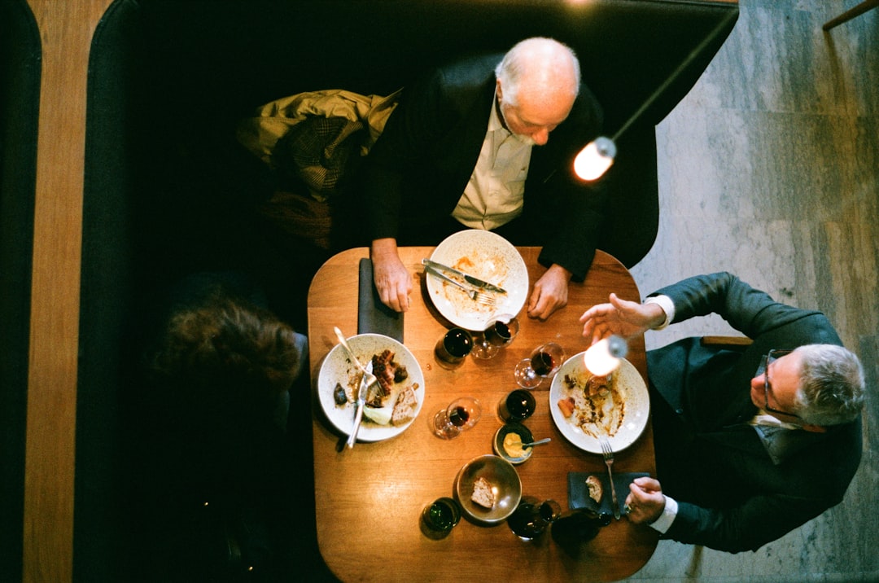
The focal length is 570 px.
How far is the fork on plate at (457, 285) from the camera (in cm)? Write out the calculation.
Opposite edges: (425, 271), (493, 303)
Physical size ≈ 25.8 cm
Apparent size = √((493 − 425)² + (303 − 271)²) = 75 px
Depth = focal length × physical size ÷ apparent size = 570 × 25.8 ÷ 75 = 196.1 cm
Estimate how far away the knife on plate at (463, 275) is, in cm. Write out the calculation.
Opposite edges: (421, 262), (506, 294)
Physical size ≈ 30.7 cm
Apparent size = √((506 − 421)² + (294 − 262)²) = 91 px
Depth = focal length × physical size ÷ apparent size = 570 × 30.7 ÷ 91 = 192.3 cm
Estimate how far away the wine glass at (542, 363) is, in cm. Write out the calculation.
Opposite edges: (517, 384), (562, 348)
Physical size ≈ 18.9 cm
Apparent size = √((562 − 517)² + (384 − 348)²) = 58 px
Depth = focal length × physical size ÷ apparent size = 570 × 18.9 ÷ 58 = 185.7 cm
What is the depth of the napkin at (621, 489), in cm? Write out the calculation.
Opposite edges: (567, 475), (650, 475)
Physical size ≈ 26.8 cm
Apparent size = 650 − 567 = 83 px
Depth = focal length × physical size ÷ apparent size = 570 × 26.8 ÷ 83 = 184.0 cm
